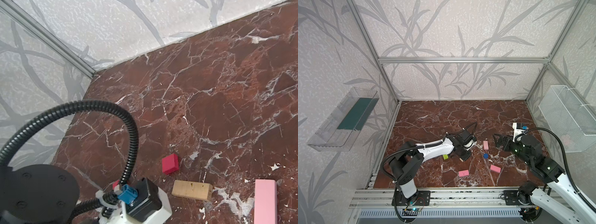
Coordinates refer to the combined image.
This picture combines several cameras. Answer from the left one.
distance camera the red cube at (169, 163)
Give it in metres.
0.427 m
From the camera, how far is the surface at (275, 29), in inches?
16.9 in
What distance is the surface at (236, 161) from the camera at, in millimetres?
347 mm
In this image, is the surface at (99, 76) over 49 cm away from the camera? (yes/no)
Yes
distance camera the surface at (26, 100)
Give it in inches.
33.2 in
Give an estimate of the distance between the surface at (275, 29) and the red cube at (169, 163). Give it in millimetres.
369 mm
